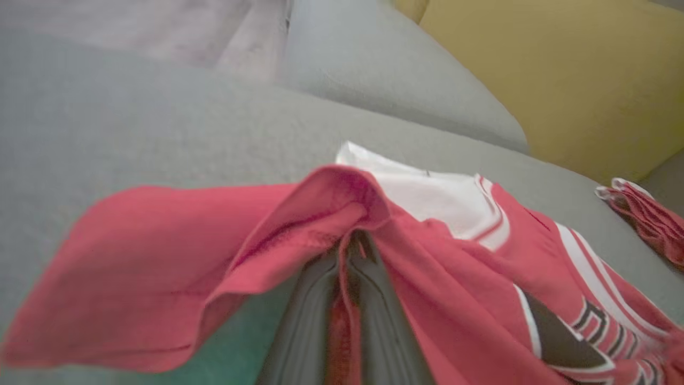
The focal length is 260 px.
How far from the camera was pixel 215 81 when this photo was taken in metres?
0.23

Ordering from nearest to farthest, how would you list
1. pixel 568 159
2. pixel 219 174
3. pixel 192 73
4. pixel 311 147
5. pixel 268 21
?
pixel 219 174 → pixel 311 147 → pixel 192 73 → pixel 568 159 → pixel 268 21

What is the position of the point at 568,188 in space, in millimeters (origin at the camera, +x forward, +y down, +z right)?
(348, -22, 309)

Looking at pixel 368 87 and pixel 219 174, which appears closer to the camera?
pixel 219 174

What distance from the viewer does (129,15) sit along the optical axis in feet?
3.48

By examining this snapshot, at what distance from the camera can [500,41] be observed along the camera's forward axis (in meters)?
0.81

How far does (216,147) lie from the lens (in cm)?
17.1

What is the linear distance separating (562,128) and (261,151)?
0.73 meters

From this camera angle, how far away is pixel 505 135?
1.851 ft

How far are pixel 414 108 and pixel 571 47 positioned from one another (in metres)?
0.47

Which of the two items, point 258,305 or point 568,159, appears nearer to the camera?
point 258,305

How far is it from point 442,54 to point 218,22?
1.20 m

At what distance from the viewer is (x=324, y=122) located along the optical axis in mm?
241

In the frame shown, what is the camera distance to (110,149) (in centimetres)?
14.3

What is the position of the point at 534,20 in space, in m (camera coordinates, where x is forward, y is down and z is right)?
(0.705, -0.517, 0.540)

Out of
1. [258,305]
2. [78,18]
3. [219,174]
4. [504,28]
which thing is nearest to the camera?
[258,305]

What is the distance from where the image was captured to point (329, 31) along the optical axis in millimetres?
574

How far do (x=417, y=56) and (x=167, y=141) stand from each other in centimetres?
61.8

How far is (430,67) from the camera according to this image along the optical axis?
594 millimetres

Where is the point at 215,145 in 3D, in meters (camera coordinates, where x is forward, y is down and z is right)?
(0.171, -0.039, -0.083)

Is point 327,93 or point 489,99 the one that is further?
point 489,99

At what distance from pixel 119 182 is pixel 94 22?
1340 mm

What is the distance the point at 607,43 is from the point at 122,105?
853 mm
